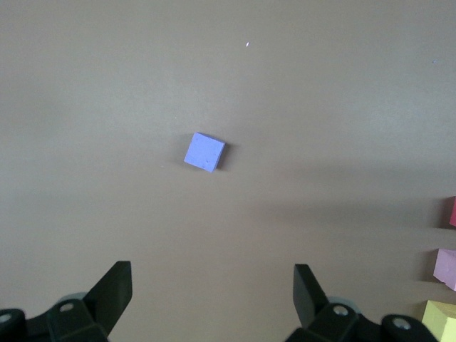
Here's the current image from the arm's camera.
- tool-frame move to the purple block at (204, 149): 1.5 inches to the left / 3.0 inches up / 14.4 inches forward.
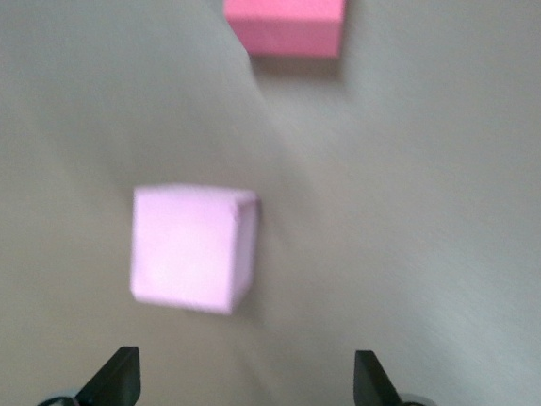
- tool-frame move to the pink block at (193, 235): 1.3 inches to the left / 2.2 inches up / 1.7 inches forward.
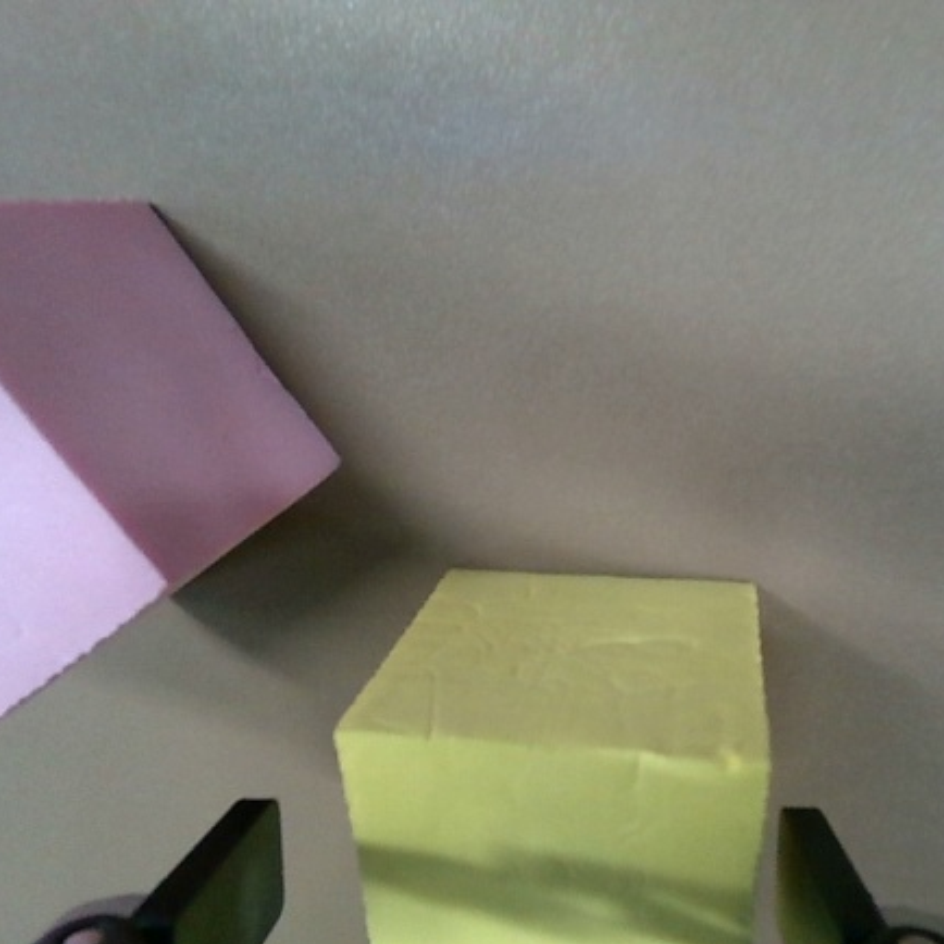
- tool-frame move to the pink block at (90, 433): 2.4 inches to the left / 3.1 inches up / 1.4 inches back.
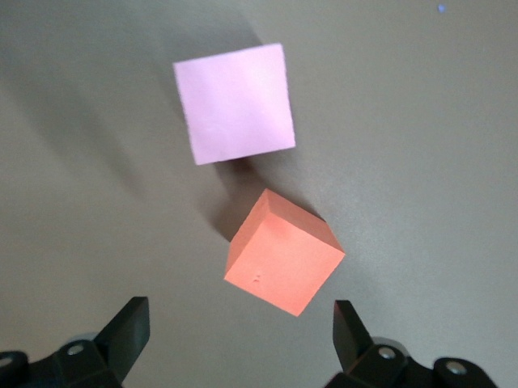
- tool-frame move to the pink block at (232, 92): 0.2 inches to the left / 4.7 inches up / 1.0 inches forward.
